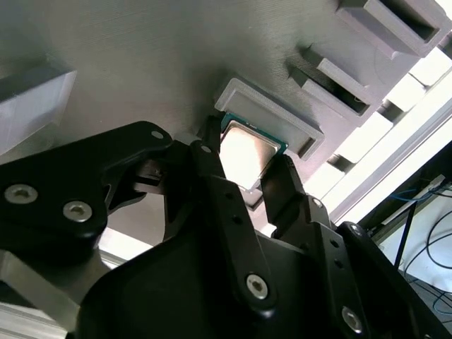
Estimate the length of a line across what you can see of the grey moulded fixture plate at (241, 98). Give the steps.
Physical size ≈ 5.9 cm
Edges: (220, 88), (318, 145)
Apparent size = √((318 − 220)² + (145 − 88)²) = 113 px
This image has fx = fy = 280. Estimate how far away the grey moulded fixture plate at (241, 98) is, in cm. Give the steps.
Distance from the camera = focal length × physical size ÷ apparent size = 280 × 5.9 ÷ 113 = 14.6 cm
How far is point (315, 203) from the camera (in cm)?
12.0
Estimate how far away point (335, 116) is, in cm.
14.9
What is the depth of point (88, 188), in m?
0.074
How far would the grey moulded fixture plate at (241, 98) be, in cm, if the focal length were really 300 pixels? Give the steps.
Distance from the camera = focal length × physical size ÷ apparent size = 300 × 5.9 ÷ 113 = 15.7 cm
